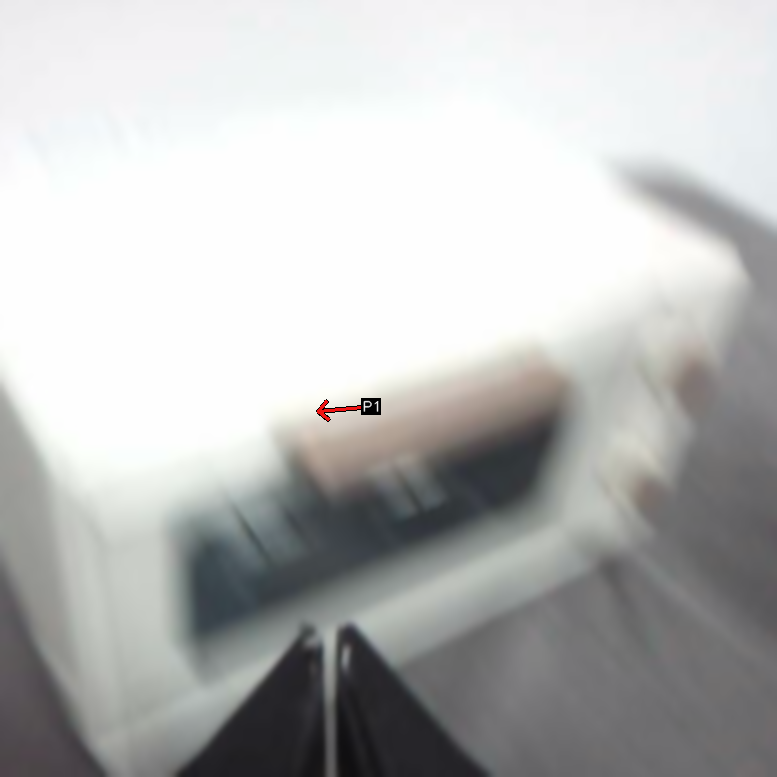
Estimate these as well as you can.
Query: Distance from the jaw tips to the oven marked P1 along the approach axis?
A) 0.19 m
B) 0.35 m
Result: A)
